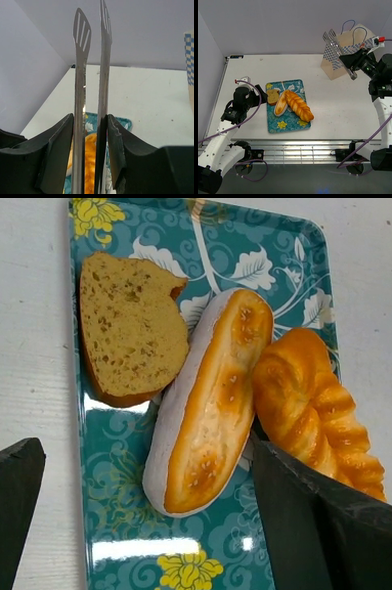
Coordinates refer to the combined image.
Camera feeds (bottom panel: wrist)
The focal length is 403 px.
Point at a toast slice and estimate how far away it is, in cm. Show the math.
Pixel: (133, 329)
Edge pixels: (131, 258), (136, 403)
Apparent size = sqrt((136 - 131)^2 + (403 - 258)^2) = 145 px
Actual size: about 11.5 cm
Depth = focal length * actual size / apparent size = 403 * 11.5 / 145 = 32.0 cm
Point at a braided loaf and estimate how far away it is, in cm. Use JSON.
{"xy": [316, 411], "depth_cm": 32.2}
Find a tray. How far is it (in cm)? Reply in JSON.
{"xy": [148, 584], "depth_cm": 32.2}
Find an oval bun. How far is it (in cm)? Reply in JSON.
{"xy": [209, 406], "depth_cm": 30.6}
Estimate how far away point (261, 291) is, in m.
0.393
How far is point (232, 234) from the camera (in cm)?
38.6
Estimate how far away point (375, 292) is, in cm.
46.0
